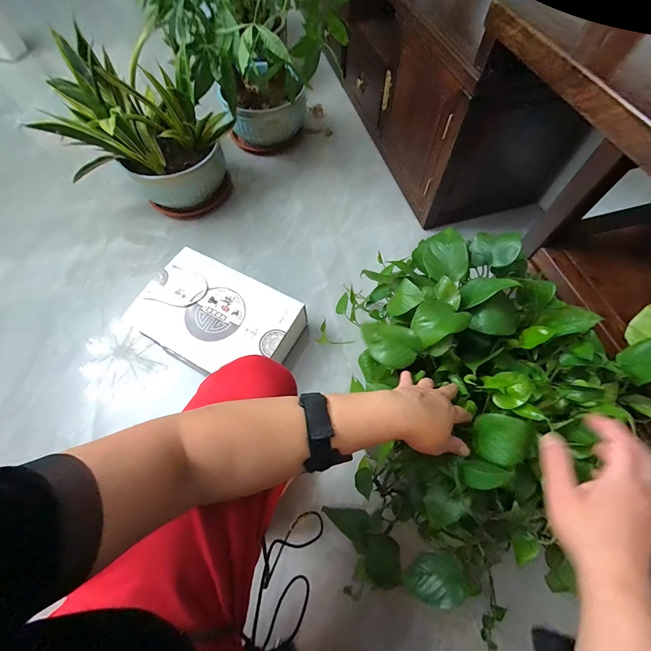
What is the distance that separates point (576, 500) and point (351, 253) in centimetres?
80.9

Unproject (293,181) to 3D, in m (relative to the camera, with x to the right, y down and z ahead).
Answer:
(-0.121, -0.533, 1.124)

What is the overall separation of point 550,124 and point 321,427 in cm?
93.1

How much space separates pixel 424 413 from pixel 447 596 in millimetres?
271

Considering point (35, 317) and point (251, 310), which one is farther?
point (35, 317)

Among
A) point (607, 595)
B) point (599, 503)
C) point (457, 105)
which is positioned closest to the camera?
point (607, 595)

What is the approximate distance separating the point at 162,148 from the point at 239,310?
0.589 metres

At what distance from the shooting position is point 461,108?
692 millimetres

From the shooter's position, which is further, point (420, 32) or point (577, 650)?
point (420, 32)

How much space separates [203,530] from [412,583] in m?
0.301

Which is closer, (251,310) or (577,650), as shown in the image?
(577,650)

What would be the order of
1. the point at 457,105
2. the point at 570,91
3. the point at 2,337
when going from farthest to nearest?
the point at 2,337, the point at 457,105, the point at 570,91

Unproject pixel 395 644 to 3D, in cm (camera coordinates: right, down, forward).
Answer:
(16.2, 73.8, 70.0)

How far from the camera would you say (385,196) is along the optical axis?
1.097 meters

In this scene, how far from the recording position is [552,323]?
0.458 metres

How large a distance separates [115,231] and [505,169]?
1.343 m

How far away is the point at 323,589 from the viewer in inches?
23.47

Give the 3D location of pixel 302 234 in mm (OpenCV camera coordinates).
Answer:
(-77, -302, 1003)

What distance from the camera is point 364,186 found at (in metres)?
1.100

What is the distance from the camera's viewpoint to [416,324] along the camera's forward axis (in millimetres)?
437

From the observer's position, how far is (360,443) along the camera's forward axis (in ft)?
0.983

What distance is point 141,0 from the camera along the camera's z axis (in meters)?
0.737

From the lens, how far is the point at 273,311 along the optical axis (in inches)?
29.50
